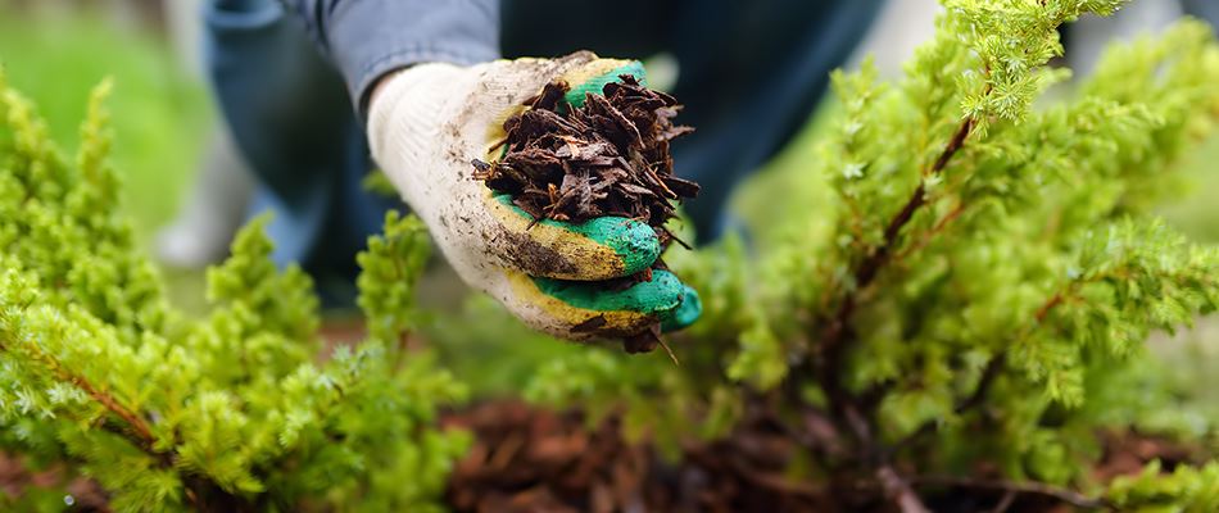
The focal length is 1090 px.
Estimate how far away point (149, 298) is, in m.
0.614
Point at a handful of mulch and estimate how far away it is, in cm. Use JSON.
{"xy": [596, 162], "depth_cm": 44.7}
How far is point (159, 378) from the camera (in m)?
0.519
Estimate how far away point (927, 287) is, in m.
0.643
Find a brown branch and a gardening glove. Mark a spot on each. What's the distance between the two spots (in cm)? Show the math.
Brown branch: at (887, 244), depth ≈ 57.9 cm
Gardening glove: at (499, 230), depth ≈ 46.3 cm
Difference in the image plane ≈ 19.4 cm
Depth difference = 57.9 − 46.3 = 11.6 cm
Straight-line distance = √(difference in the image plane² + depth difference²) = √(19.4² + 11.6²) = 22.6 cm
